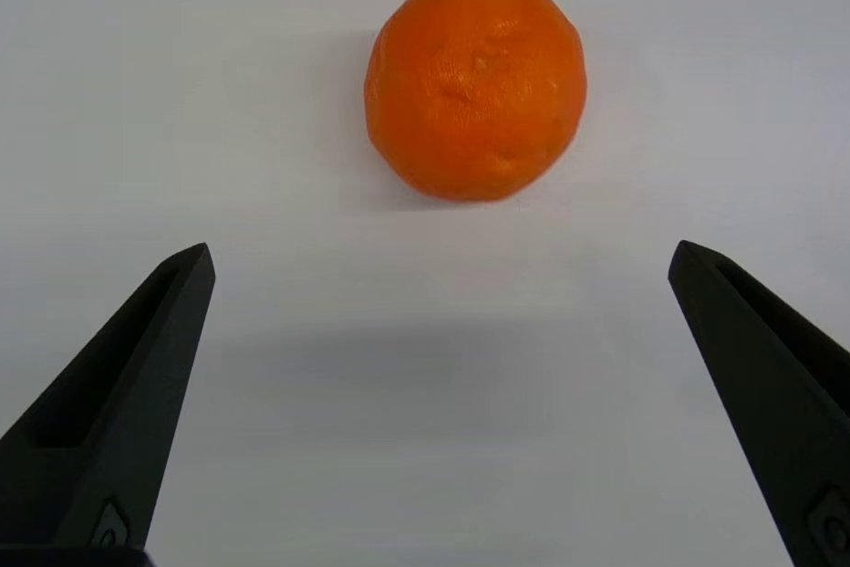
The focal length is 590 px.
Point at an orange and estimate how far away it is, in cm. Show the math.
Position in the image: (475, 82)
Edge pixels: (369, 61), (580, 114)
Span in the image = √((580 − 369)² + (114 − 61)²) = 218 px
Physical span ≈ 7.0 cm
Distance from the camera = focal length × physical span / span in the image = 590 × 7.0 / 218 = 18.9 cm
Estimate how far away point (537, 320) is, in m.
0.257
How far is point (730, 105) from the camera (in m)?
0.246
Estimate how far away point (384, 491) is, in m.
0.267
